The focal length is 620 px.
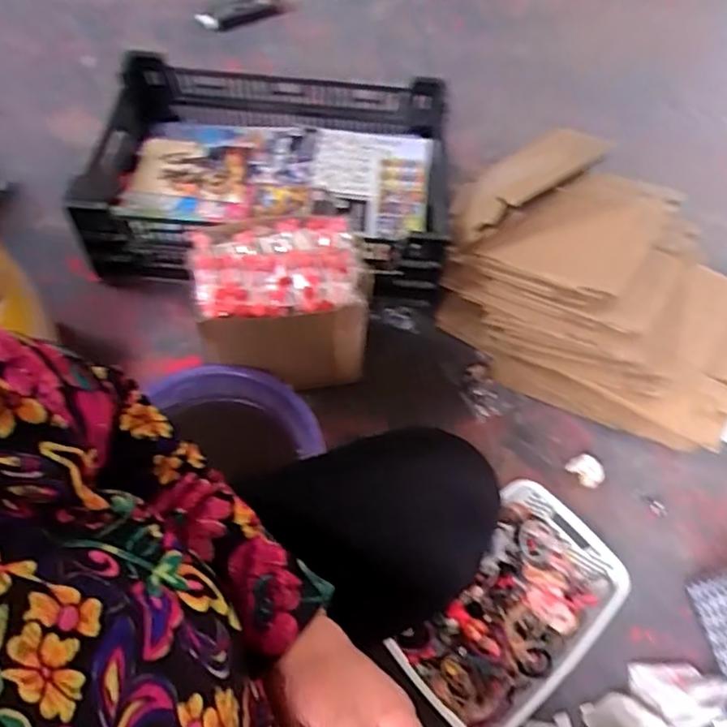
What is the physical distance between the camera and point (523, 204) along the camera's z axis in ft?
3.158

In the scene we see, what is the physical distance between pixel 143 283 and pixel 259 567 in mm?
860

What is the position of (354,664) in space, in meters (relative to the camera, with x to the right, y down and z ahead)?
(-0.005, 0.175, 0.360)

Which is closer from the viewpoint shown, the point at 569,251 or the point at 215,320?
the point at 215,320

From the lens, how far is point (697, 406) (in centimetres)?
94.6

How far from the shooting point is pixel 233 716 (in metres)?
0.295

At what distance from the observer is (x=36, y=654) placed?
0.219 m

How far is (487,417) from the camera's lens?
0.987m

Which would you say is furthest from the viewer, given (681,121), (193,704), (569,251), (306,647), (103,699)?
(681,121)

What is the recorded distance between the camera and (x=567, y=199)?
0.947 m

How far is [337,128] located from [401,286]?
424 mm

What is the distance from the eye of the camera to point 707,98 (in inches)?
60.11

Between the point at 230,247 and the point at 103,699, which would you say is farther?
the point at 230,247

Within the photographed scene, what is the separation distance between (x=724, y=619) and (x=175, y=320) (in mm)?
926

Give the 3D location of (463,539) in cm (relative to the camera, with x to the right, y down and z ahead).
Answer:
(8.3, 14.6, 51.2)

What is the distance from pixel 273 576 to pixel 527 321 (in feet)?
2.284

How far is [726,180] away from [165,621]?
153.4cm

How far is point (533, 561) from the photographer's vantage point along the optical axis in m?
0.840

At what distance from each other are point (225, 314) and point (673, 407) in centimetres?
68.9

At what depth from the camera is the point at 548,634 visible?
80.7cm

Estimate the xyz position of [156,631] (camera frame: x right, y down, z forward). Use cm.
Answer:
(-8.9, 11.6, 26.8)

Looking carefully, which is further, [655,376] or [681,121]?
[681,121]

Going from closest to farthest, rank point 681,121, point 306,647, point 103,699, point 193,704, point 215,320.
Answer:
1. point 103,699
2. point 193,704
3. point 306,647
4. point 215,320
5. point 681,121
